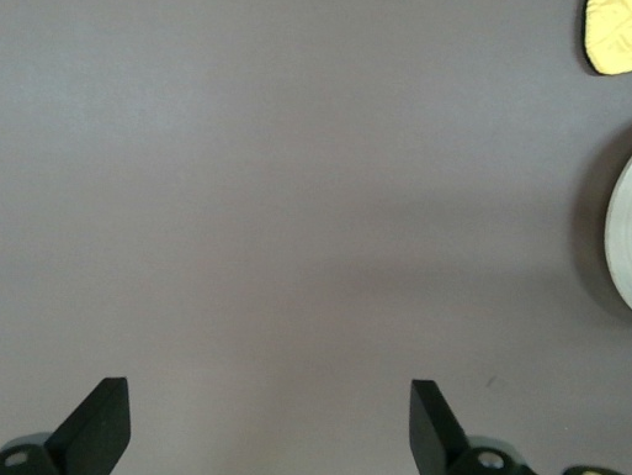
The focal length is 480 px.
distance camera to the spot at (396, 317) = 63.6 centimetres
table visible = yes
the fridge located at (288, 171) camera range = no fridge visible
